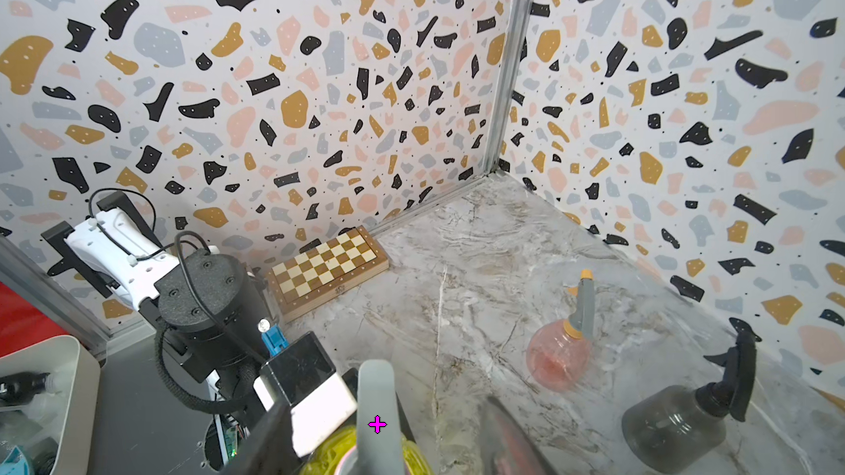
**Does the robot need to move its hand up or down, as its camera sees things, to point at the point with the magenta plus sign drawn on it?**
down

